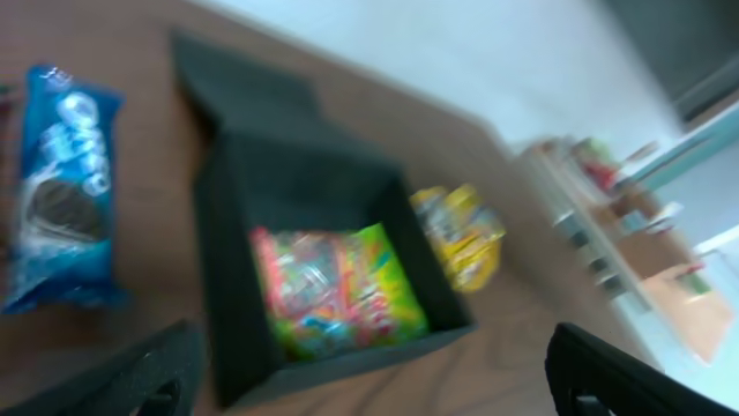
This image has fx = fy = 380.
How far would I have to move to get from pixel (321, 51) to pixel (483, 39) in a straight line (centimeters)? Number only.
39

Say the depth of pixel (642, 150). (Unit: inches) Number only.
71

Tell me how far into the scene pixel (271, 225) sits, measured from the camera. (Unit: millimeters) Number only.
354

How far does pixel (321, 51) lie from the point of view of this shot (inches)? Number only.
27

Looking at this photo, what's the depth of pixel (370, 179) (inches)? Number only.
16

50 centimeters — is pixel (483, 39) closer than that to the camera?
no

